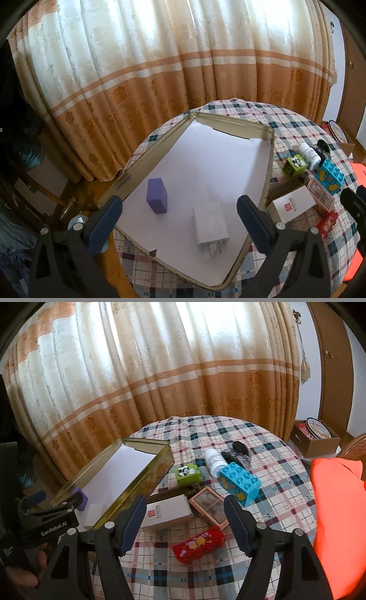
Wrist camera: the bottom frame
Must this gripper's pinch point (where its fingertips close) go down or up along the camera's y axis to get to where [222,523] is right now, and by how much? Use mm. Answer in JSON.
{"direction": "down", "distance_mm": 49}

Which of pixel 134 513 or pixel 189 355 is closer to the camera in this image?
pixel 134 513

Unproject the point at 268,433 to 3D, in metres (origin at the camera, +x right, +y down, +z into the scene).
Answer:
(0.213, -0.068, 0.311)

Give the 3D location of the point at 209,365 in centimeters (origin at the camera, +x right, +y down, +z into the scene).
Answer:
(11.1, -41.4, 51.4)

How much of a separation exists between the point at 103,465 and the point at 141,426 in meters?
0.377

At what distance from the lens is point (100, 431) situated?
2.373ft

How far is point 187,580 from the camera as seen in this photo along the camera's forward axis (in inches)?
5.01

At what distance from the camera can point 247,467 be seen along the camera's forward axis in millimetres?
228

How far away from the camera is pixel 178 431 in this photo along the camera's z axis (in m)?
0.422

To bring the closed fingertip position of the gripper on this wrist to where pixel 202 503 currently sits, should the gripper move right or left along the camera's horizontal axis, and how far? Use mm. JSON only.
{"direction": "right", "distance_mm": 26}

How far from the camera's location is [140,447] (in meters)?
0.372

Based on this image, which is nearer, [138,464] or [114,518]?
[114,518]

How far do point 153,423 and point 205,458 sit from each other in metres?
0.312

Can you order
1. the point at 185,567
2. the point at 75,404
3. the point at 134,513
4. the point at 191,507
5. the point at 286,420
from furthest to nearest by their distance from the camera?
the point at 286,420 > the point at 75,404 > the point at 191,507 > the point at 185,567 > the point at 134,513

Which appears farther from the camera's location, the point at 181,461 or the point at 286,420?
the point at 286,420

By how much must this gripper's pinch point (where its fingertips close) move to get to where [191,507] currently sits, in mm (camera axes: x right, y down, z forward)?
(11, 40, 89)

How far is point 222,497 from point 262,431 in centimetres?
23.4

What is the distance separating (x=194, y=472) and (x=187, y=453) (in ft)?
0.313

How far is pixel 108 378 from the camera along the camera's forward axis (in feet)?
1.843

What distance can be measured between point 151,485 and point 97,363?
2.163ft

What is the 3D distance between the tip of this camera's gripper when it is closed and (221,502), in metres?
0.090

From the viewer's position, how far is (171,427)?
44.7cm

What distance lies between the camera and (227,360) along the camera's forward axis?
1.777ft

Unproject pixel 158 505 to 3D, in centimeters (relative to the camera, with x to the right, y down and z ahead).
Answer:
(-4.0, 7.0, 20.8)

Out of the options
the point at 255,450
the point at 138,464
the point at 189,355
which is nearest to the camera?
the point at 255,450

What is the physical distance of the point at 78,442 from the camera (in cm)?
70.4

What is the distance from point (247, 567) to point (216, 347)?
788 mm
